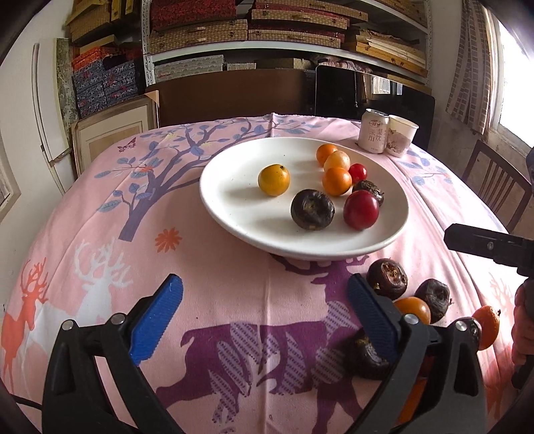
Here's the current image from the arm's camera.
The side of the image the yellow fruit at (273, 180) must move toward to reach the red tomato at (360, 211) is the right.
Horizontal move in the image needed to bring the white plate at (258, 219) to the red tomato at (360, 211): right.
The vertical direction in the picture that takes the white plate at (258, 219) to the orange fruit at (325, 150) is up.
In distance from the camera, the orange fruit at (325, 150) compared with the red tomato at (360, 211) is farther.
